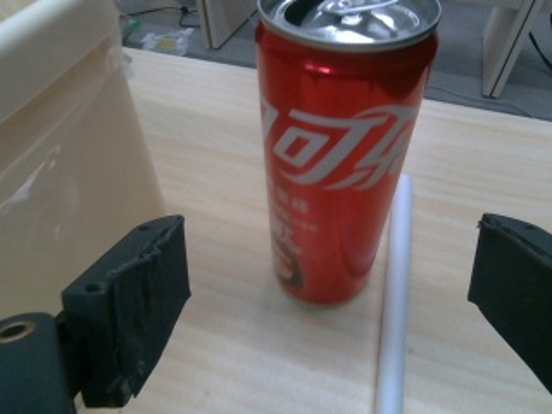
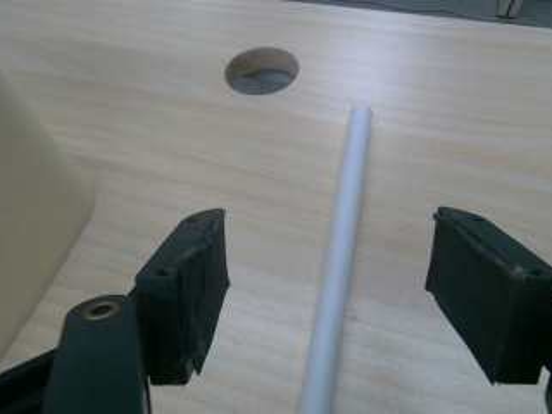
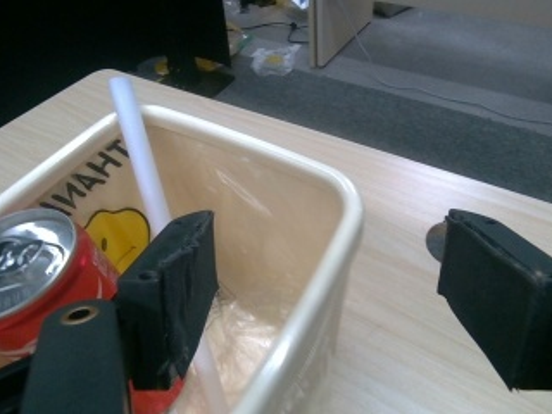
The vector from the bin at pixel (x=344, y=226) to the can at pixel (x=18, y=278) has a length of 12.7 centimetres.
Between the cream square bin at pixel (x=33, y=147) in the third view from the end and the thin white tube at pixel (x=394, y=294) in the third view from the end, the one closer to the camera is the cream square bin.
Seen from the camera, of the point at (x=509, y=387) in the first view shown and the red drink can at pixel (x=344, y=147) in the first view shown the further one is the point at (x=509, y=387) in the first view shown.
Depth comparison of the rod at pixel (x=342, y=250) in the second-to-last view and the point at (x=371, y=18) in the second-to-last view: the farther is the point at (x=371, y=18) in the second-to-last view.
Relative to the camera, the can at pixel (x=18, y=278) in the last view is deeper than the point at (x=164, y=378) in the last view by 7.6 centimetres.
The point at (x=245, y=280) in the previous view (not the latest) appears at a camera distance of 17.5 centimetres.
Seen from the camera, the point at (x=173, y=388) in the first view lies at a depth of 18.1 centimetres.
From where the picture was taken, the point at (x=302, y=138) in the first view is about 12.6 centimetres away.
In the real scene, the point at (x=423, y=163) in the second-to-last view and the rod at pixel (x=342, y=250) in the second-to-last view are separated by 7.1 centimetres, point to point.
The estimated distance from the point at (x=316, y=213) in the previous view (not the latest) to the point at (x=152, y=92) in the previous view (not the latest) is 14.2 centimetres.
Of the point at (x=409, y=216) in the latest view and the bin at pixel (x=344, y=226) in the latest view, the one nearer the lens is the bin at pixel (x=344, y=226) in the latest view.
